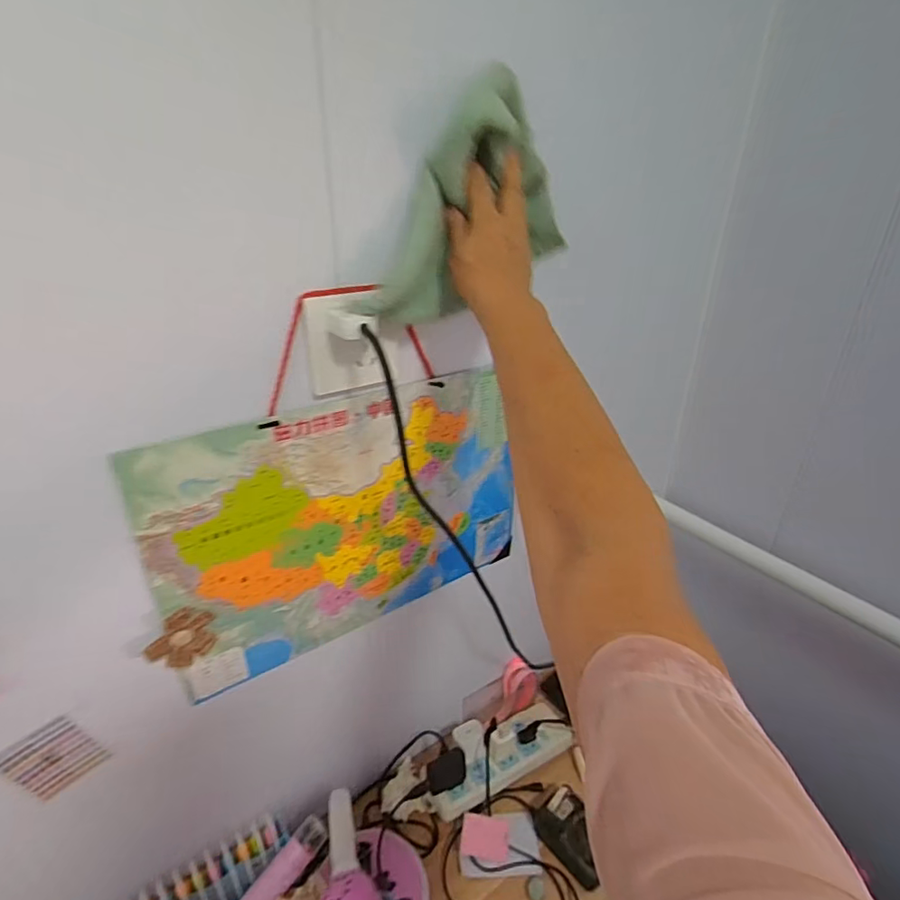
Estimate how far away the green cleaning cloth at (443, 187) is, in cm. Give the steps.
Edges: (510, 68), (383, 321)
Real size: about 24.7 cm
Size in pixels = sqrt((510 - 383)^2 + (321 - 68)^2) = 283 px
Focal length: about 530 px
Distance from the camera = focal length * real size / size in pixels = 530 * 24.7 / 283 = 46.3 cm
